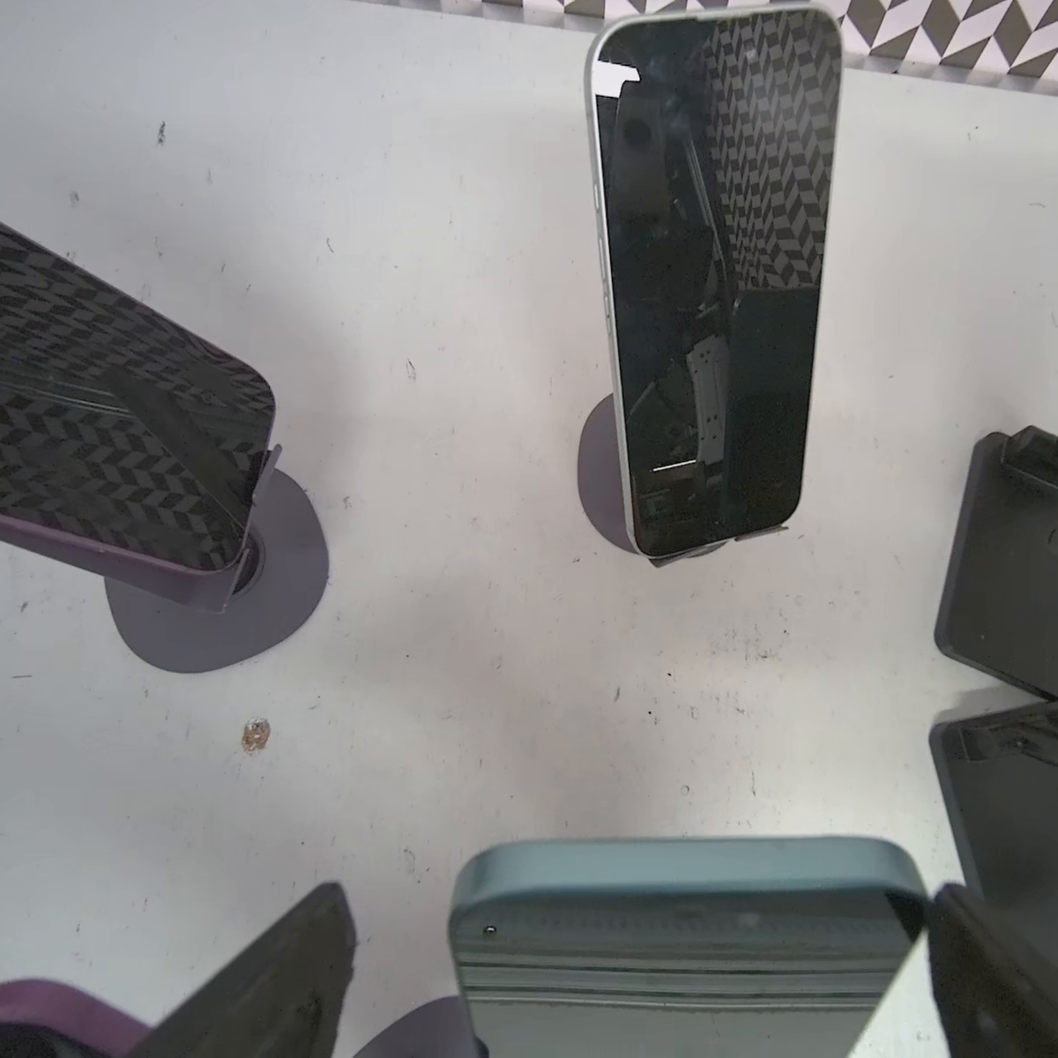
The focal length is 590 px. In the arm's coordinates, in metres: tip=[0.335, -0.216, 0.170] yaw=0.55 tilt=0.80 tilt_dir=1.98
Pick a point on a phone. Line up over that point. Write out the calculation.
Phone: pixel (711, 90)
Where the gripper would land: (615, 903)
Gap right in the picture ~ 0.029 m
Gap up in the picture ~ 0.186 m
Picture right, in the arm's axes = (cos(yaw), sin(yaw)) = (cos(0.55), sin(0.55)) = (0.853, 0.523)
Picture up, in the arm's axes = (-sin(yaw), cos(yaw)) = (-0.523, 0.853)
Move = gap right * picture right + gap up * picture up = 0.029 * (0.853, 0.523) + 0.186 * (-0.523, 0.853) = (-0.073, 0.174) m
Goal = tip + move = (0.335, -0.216) + (-0.073, 0.174) = (0.262, -0.042) m
Distance to move = sqrt((-0.073)**2 + 0.174**2) = 0.189 m
Lined up to begin with (within 0.02 m)? 0.189 >= 0.02, so no
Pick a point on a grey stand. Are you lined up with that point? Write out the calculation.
Grey stand: pixel (188, 641)
Where the gripper would land: (615, 903)
Gap right in the picture ~ -0.154 m
Gap up in the picture ~ 0.067 m
Picture right, in the arm's axes = (cos(yaw), sin(yaw)) = (cos(0.55), sin(0.55)) = (0.853, 0.523)
Picture up, in the arm's axes = (-sin(yaw), cos(yaw)) = (-0.523, 0.853)
Move = gap right * picture right + gap up * picture up = -0.154 * (0.853, 0.523) + 0.067 * (-0.523, 0.853) = (-0.166, -0.023) m
Goal = tip + move = (0.335, -0.216) + (-0.166, -0.023) = (0.169, -0.239) m
Distance to move = sqrt((-0.166)**2 + (-0.023)**2) = 0.168 m
Lined up (within 0.02 m)? 0.168 >= 0.02, so no
